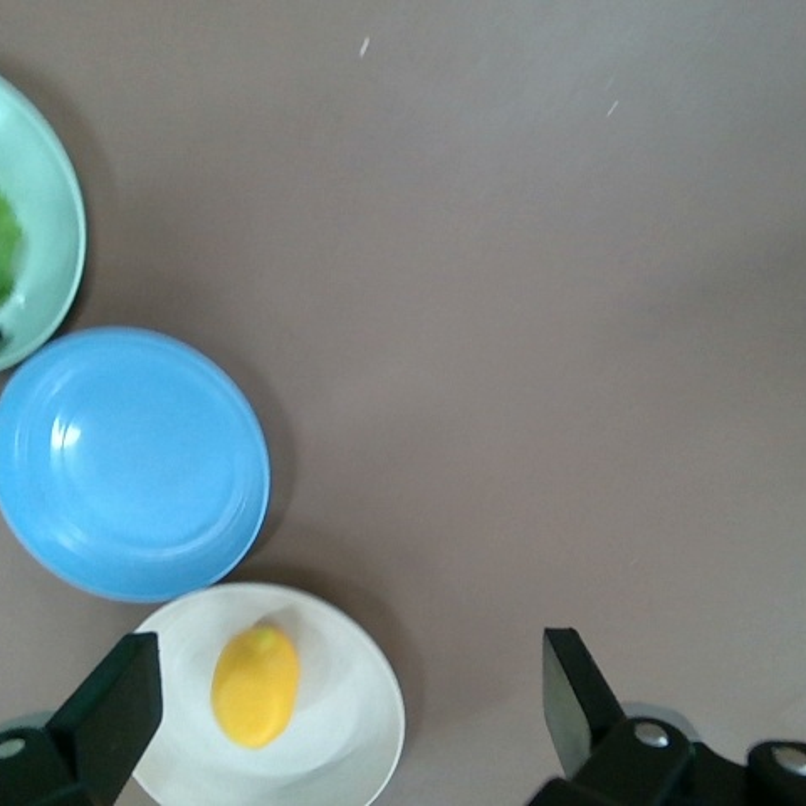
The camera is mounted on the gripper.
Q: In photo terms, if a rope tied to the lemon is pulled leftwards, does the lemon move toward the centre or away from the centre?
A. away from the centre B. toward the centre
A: A. away from the centre
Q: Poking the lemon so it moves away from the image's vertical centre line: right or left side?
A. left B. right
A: B. right
